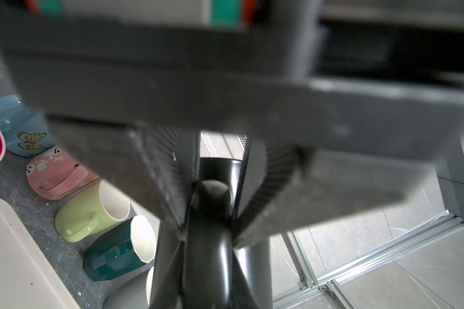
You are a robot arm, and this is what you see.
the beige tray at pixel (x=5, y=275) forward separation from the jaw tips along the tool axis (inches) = 3.0
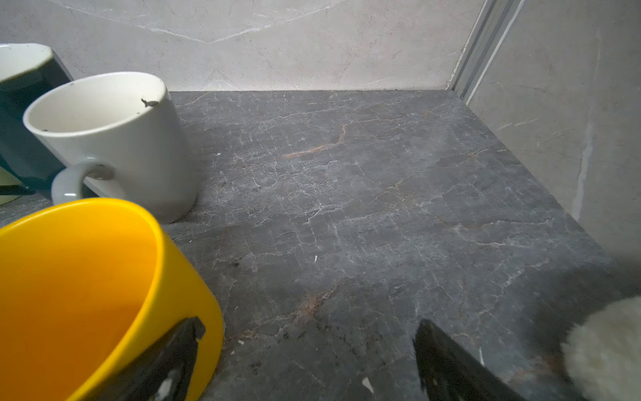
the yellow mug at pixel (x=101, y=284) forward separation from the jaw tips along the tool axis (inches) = 0.9
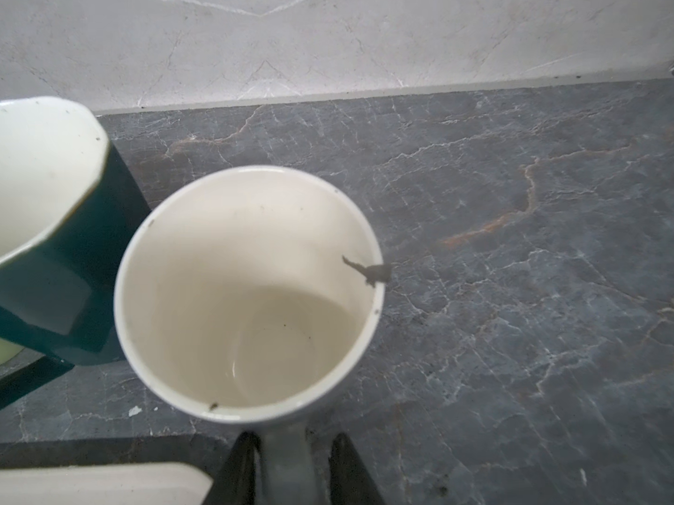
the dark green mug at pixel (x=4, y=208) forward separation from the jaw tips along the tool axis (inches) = 2.7
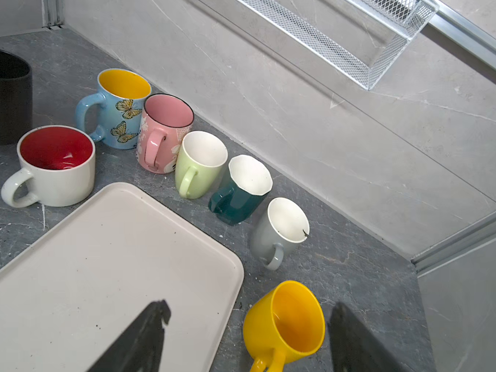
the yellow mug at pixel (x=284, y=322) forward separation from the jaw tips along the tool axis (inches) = 6.9
